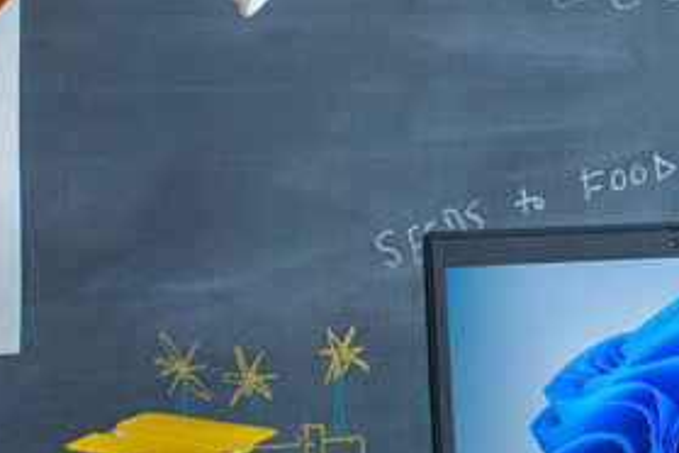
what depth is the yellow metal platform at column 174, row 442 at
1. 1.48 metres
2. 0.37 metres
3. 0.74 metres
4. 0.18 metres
1. 1.48 metres
